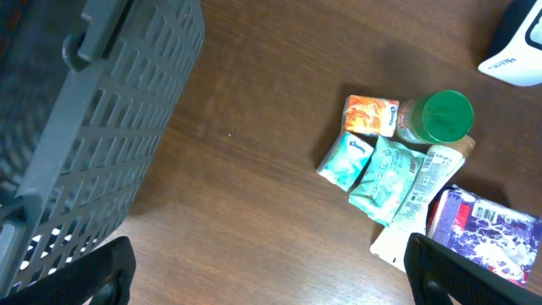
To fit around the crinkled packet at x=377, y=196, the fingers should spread 0.06 metres.
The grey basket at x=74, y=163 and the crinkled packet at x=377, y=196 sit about 0.35 metres from each other.
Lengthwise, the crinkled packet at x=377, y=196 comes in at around 0.11 metres.
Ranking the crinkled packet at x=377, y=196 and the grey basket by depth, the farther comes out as the crinkled packet.
